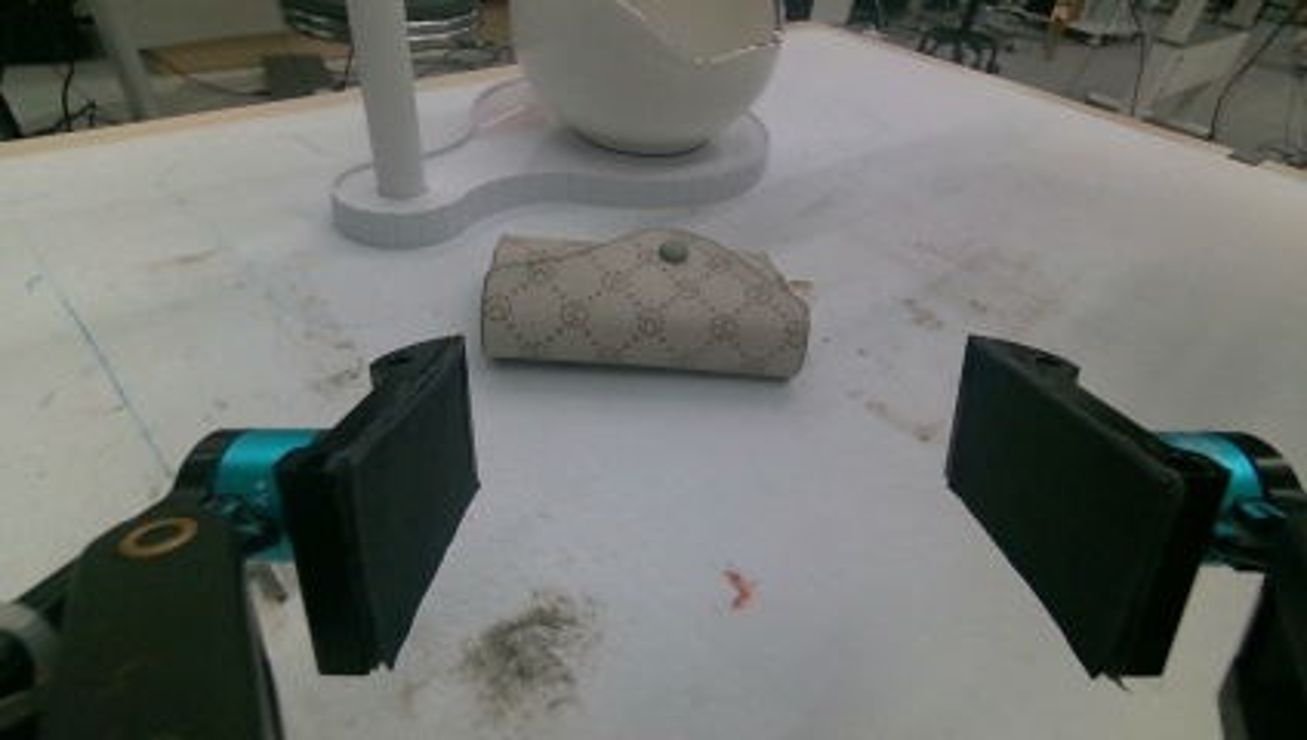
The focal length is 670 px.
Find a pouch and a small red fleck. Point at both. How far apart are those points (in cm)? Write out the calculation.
Pouch: pixel (648, 303), depth ≈ 22.1 cm
Small red fleck: pixel (741, 590), depth ≈ 17.3 cm
Difference in the image plane ≈ 8.2 cm
Depth difference = 22.1 - 17.3 = 4.8 cm
Straight-line distance = √(difference in the image plane² + depth difference²) = √(8.2² + 4.8²) = 9.5 cm
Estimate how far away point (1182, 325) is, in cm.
30.5
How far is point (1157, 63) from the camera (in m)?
2.167
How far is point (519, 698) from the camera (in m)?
0.145
